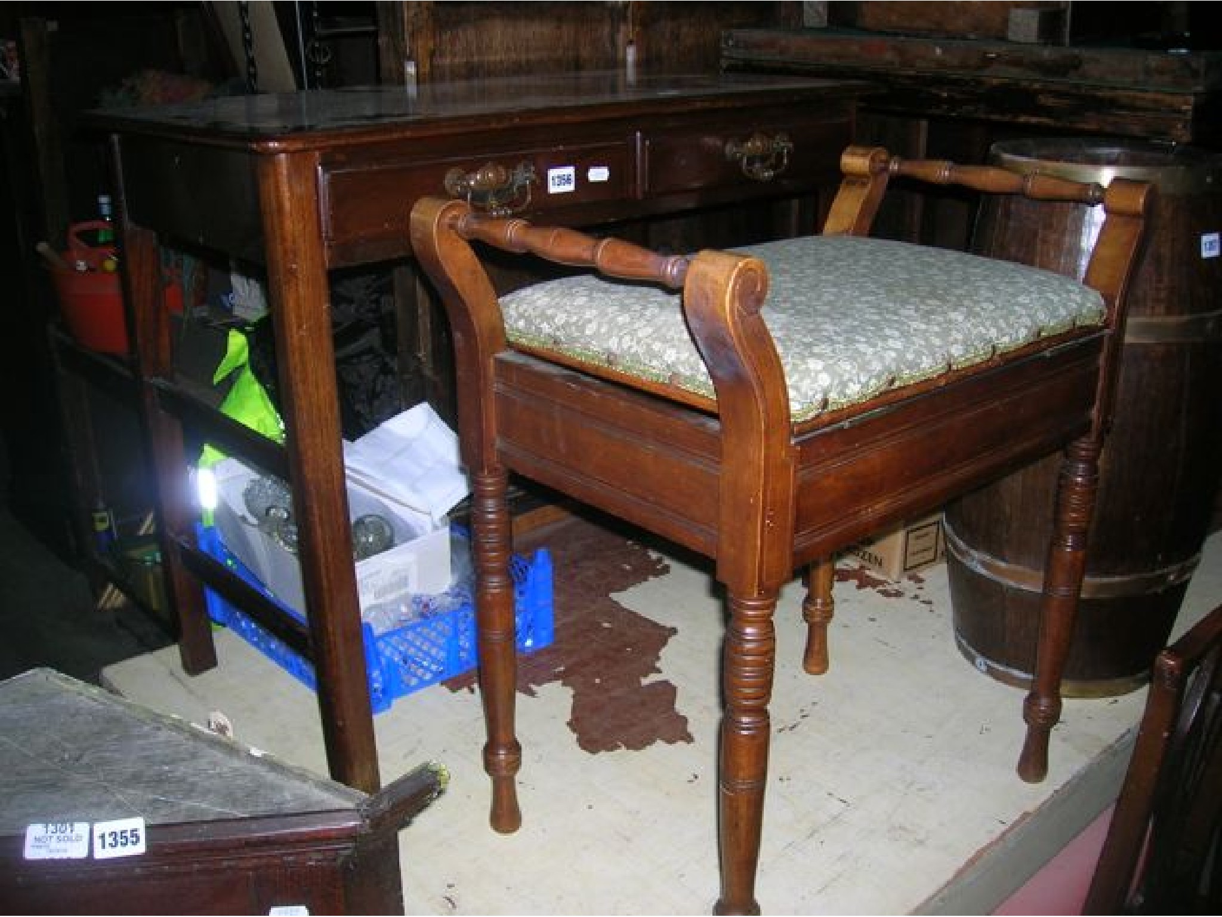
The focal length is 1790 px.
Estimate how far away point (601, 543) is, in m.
2.853
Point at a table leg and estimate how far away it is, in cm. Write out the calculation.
Position in the image: (318, 461)
Edges: (284, 158), (357, 788)
Apparent size = √((357 - 284)² + (788 - 158)²) = 634 px
Real size ≈ 71.9 cm
Depth = focal length × real size / apparent size = 1790 × 71.9 / 634 = 203.0 cm
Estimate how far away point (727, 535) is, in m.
1.761
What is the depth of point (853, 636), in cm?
255.8
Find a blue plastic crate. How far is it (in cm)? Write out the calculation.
Position in the image: (404, 642)
Edges: (209, 615), (554, 634)
Apparent size = √((554 - 209)² + (634 - 615)²) = 346 px
Real size ≈ 47.1 cm
Depth = focal length × real size / apparent size = 1790 × 47.1 / 346 = 243.7 cm
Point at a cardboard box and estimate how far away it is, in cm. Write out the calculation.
Position in the image: (373, 571)
Edges: (214, 517), (449, 566)
Apparent size = √((449 - 214)² + (566 - 517)²) = 240 px
Real size ≈ 32.6 cm
Depth = focal length × real size / apparent size = 1790 × 32.6 / 240 = 243.1 cm
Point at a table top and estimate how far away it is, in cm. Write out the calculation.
Position in the image: (450, 102)
Edges: (89, 120), (866, 83)
Apparent size = √((866 - 89)² + (120 - 83)²) = 778 px
Real size ≈ 91.6 cm
Depth = focal length × real size / apparent size = 1790 × 91.6 / 778 = 210.8 cm
